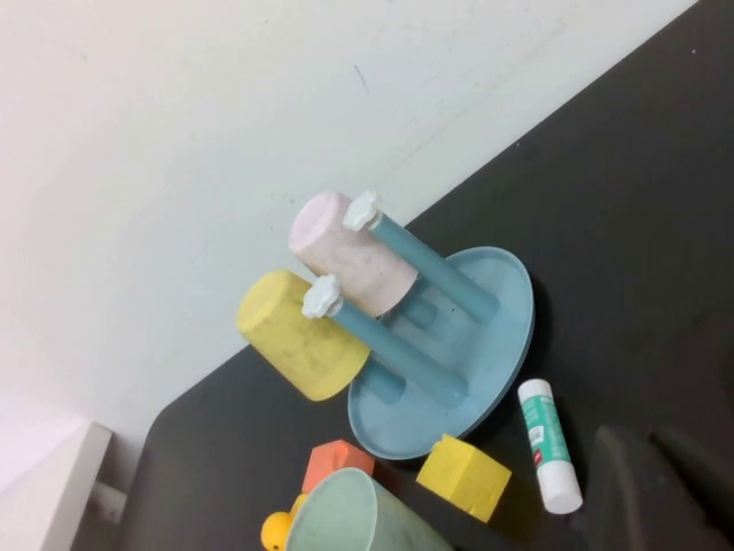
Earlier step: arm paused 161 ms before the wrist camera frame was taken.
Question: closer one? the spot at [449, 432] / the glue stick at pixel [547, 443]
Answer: glue stick at pixel [547, 443]

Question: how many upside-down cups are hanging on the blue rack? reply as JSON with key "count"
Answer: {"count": 2}

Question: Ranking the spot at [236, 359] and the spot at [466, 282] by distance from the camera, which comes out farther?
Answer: spot at [236, 359]

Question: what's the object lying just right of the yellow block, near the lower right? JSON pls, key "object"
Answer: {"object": "glue stick"}

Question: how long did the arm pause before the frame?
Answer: 161 ms

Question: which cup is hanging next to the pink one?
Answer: the yellow cup

